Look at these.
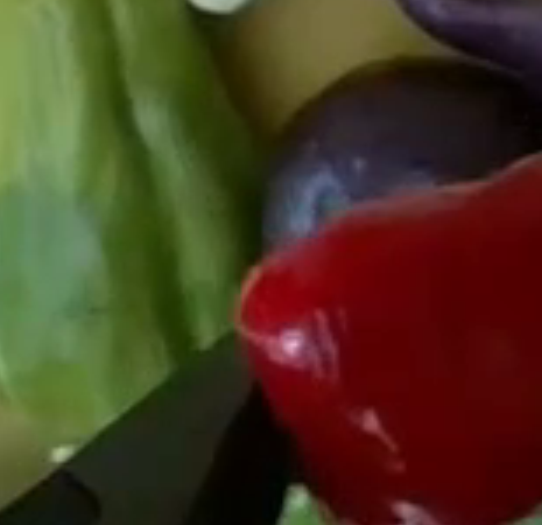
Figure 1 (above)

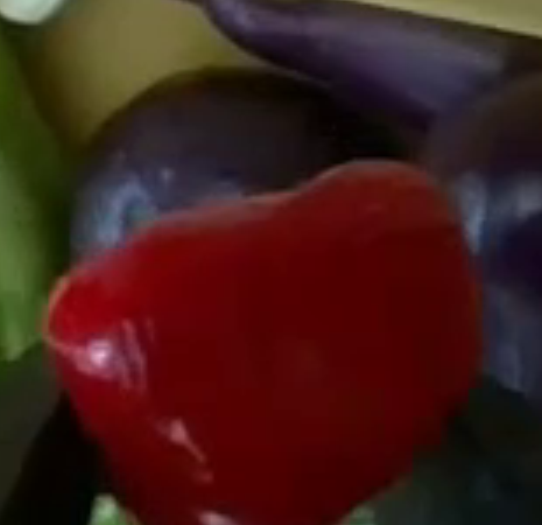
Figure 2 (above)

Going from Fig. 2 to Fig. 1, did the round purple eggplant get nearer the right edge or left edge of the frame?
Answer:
right edge
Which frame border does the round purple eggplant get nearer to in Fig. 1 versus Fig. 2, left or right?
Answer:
right
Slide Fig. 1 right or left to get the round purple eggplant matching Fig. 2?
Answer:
left
